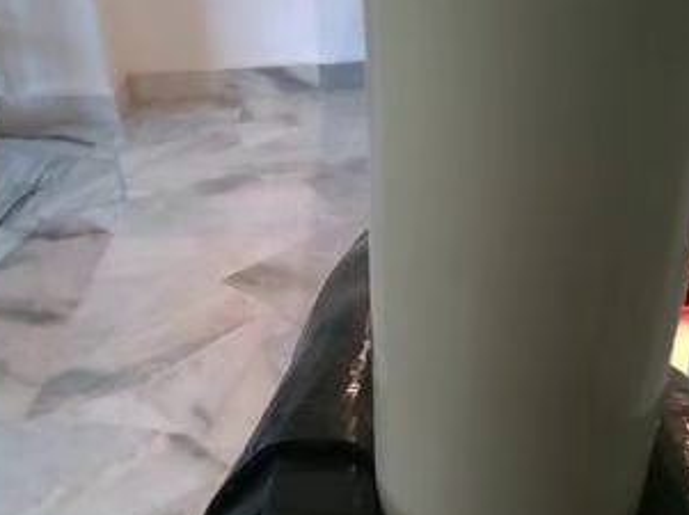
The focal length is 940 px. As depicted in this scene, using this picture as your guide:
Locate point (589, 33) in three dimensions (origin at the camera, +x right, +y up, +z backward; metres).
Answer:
(0.018, 0.016, -0.066)

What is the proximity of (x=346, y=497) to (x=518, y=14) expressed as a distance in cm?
3.7

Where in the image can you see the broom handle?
(534, 236)

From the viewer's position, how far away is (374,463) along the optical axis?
70mm

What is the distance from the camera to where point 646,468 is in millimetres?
63

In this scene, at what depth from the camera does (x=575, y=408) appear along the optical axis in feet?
0.194

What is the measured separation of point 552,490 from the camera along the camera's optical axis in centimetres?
6.1

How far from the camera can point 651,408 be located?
0.203ft

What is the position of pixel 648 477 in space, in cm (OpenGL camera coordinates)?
(2.2, -1.6, -6.3)

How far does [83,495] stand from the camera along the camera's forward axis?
4.043ft

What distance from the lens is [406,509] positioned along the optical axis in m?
0.067

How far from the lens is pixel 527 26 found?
67 mm
